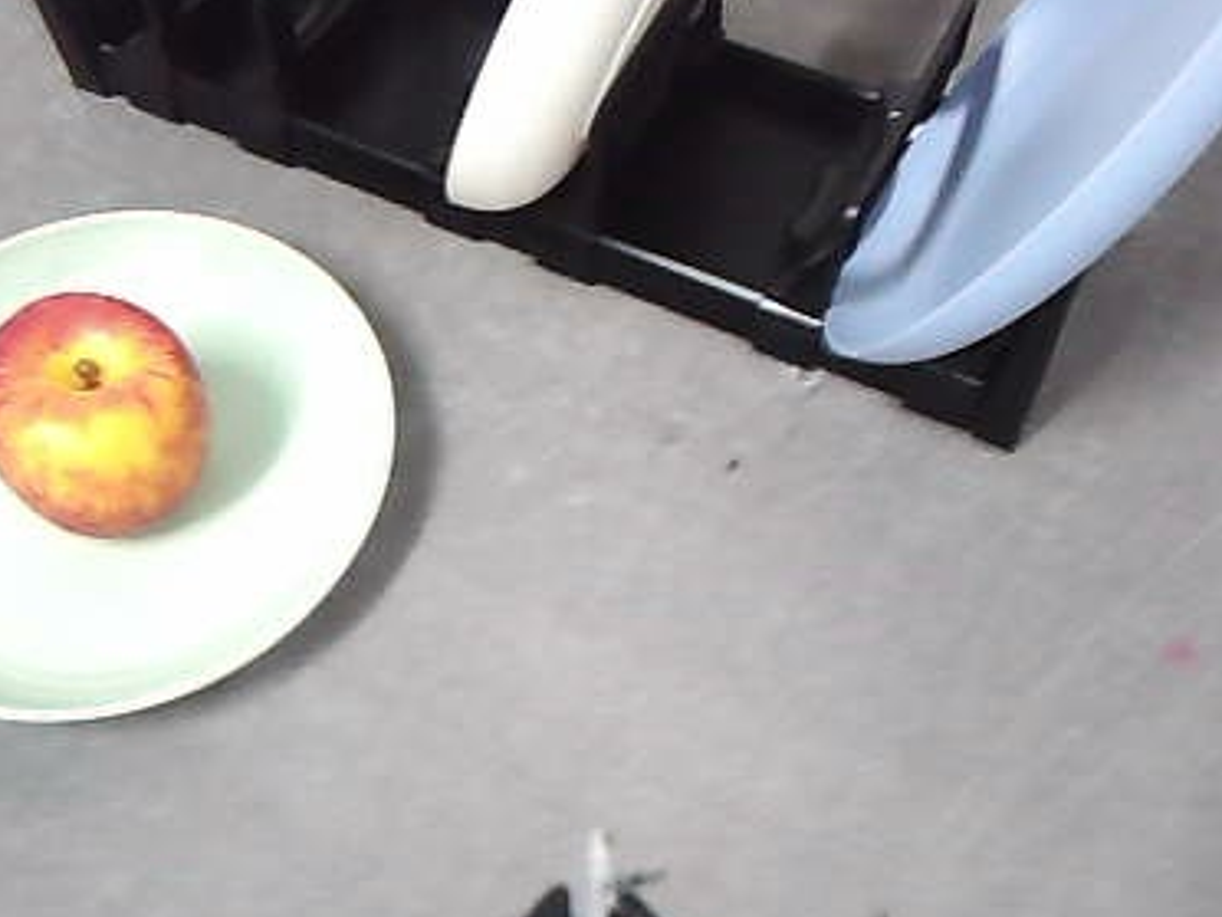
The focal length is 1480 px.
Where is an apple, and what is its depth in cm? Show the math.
Pixel: (90, 396)
Edges: (91, 294), (91, 534)
Apparent size = 534 - 294 = 240 px
Actual size ~ 7.5 cm
Depth = focal length * actual size / apparent size = 1480 * 7.5 / 240 = 46.2 cm
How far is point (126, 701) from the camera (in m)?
0.465
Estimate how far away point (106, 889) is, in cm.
45.9
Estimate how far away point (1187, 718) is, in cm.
46.6
